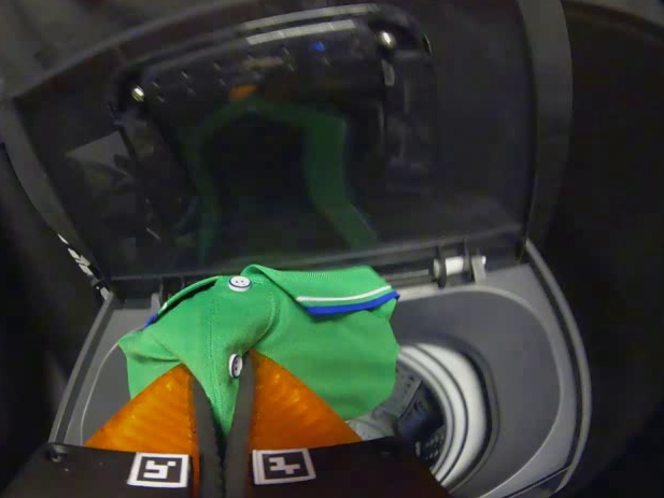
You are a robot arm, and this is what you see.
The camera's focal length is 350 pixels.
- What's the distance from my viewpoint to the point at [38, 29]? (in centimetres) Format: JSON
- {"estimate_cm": 29}
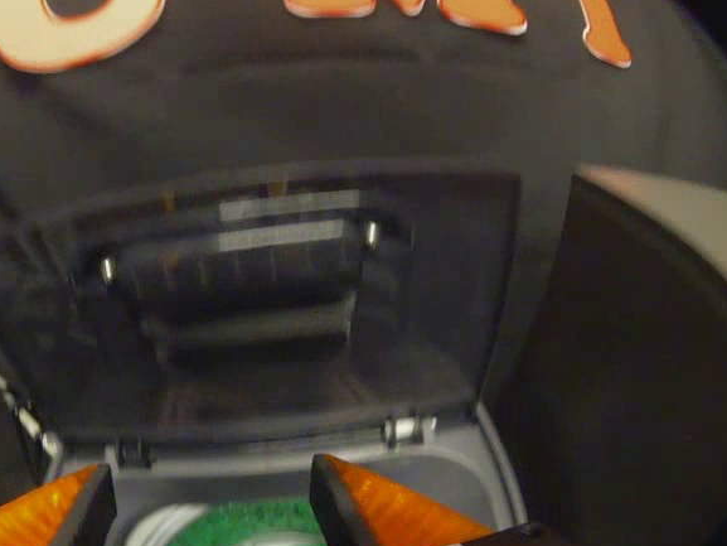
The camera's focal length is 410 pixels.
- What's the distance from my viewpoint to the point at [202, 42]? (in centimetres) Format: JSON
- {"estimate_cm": 40}
